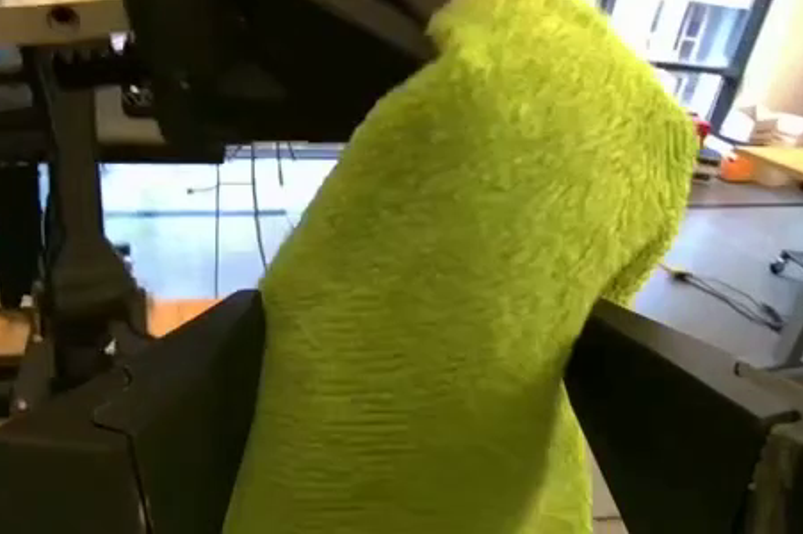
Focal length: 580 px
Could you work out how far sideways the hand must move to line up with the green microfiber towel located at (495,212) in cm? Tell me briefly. For the green microfiber towel: 0.9cm to the right.
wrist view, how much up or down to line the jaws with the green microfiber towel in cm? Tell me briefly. 2.6cm up in the wrist view.
